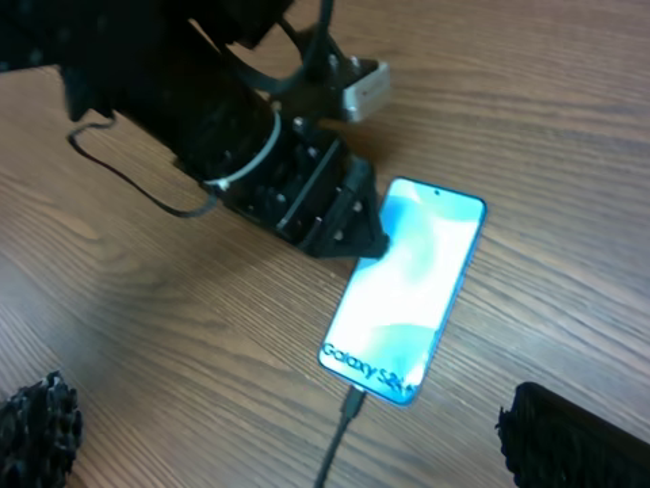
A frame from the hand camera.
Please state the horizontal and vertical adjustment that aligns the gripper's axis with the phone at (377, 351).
55 mm to the right, then 133 mm down

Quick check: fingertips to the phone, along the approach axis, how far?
185 mm

